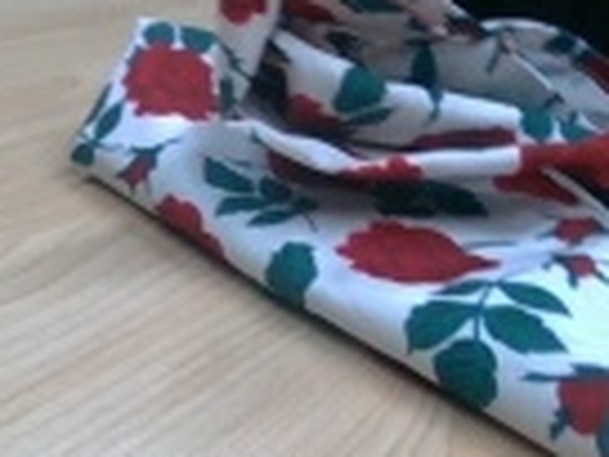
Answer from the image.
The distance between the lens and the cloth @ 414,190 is 10.5 inches.
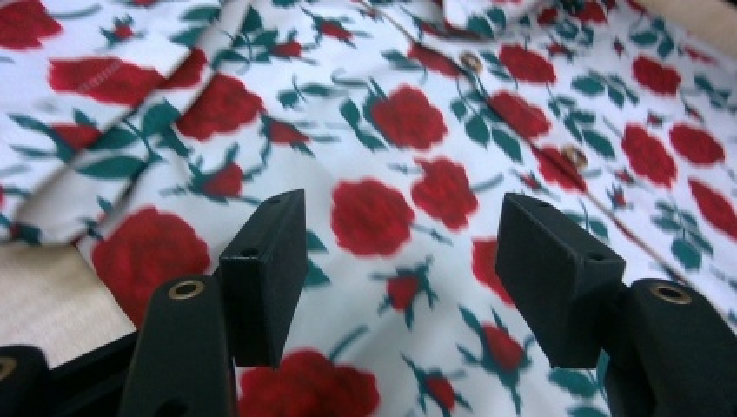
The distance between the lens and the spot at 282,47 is 6.9 inches.
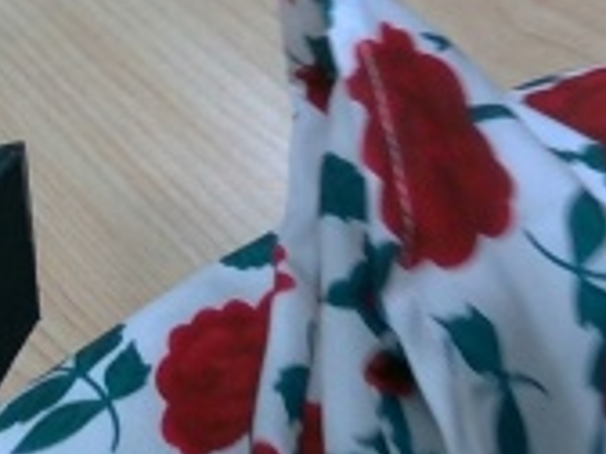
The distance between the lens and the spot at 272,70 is 9.4 inches.
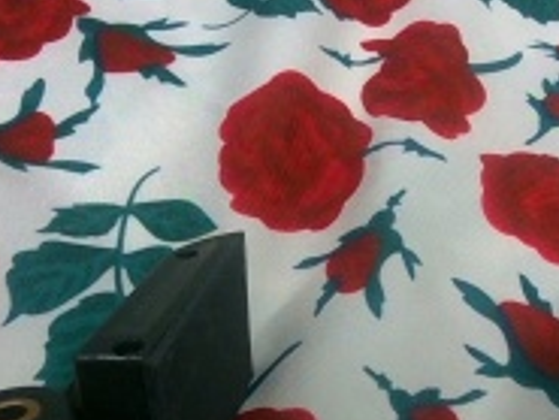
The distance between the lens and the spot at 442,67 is 5.6 inches.
